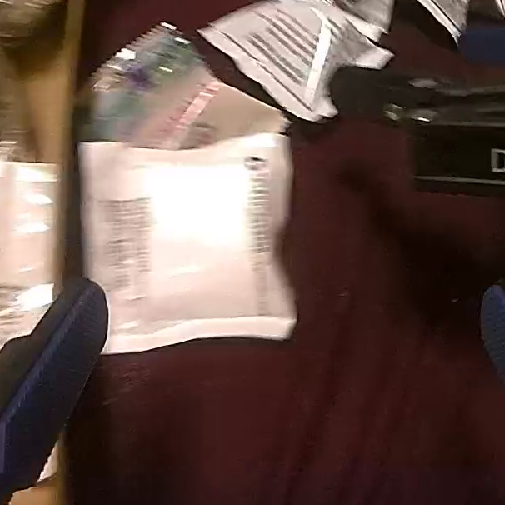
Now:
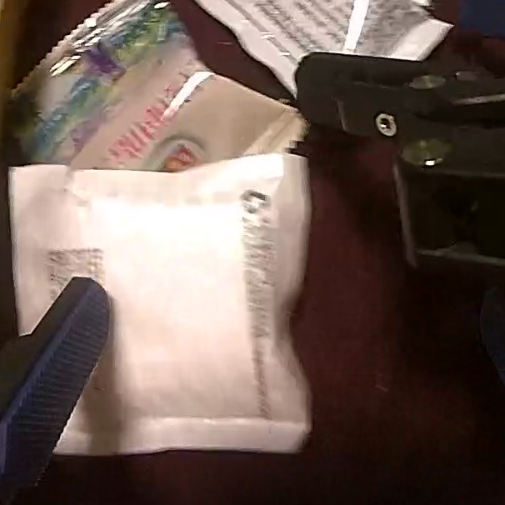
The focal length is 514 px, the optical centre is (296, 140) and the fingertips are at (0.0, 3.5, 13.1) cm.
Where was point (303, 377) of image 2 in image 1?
[290, 289]
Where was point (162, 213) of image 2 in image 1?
[192, 170]
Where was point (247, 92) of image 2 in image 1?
[248, 99]
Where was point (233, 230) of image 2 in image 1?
[241, 180]
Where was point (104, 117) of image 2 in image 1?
[145, 115]
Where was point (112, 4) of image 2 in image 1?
[141, 39]
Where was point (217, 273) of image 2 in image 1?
[228, 210]
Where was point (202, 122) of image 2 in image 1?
[215, 117]
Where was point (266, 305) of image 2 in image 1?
[263, 232]
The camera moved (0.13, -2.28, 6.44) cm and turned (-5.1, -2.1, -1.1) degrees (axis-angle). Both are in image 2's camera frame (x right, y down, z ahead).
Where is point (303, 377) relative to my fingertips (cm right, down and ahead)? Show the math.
Same point in image 1: (290, 289)
Lens distortion: too large to triangulate
Estimated depth ≈ 12.3 cm
Right of the camera ≈ 0.2 cm
Down from the camera ≈ 6.1 cm
From the fingertips = (right, down, depth) - fingertips = (0.2, 6.1, 12.3) - (0.0, 3.5, 13.1) = (0.2, 2.6, -0.8) cm
Between the fingers? no
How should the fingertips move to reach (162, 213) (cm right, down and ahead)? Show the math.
Same point in image 1: (192, 170)
Lens distortion: small
Corrected for the turn = (192, 170) rotated by (5.1, 2.1, 1.1) degrees = (211, 122)
Disparity in y = 122 - 213 = -91 px
Pixels from centre = 122 - 140 = -18 px
Depth = (focal length · move down - pixels from centre · move ahead) / disparity = (514 · (-2.28) - (-18) · 6.44) / (-91) = (-1171.92 - (-115.92)) / (-91) = -1056 / (-91) = 11.6 cm
Right of the camera = (x - centre x) · depth / focal length = (162 - 296) · 11.6 / 514 = -3.0 cm
Down from the camera = (y - centre y) · depth / focal length = (213 - 140) · 11.6 / 514 = 1.6 cm
From the fingertips = (right, down, depth) - fingertips = (-3.0, 1.6, 11.6) - (0.0, 3.5, 13.1) = (-3.0, -1.9, -1.5) cm
Between the fingers? no
